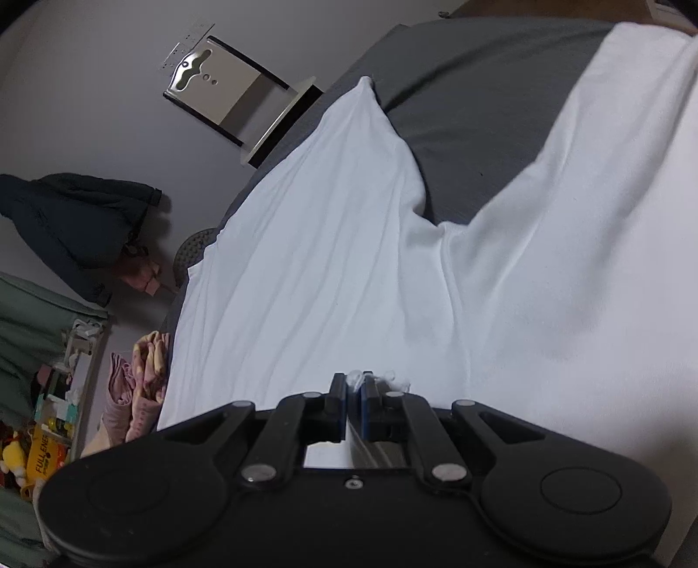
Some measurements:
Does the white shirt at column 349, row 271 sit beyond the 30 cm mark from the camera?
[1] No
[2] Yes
[1]
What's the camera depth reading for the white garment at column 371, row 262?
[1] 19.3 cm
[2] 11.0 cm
[1]
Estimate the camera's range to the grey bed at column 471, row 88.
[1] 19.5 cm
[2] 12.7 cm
[1]
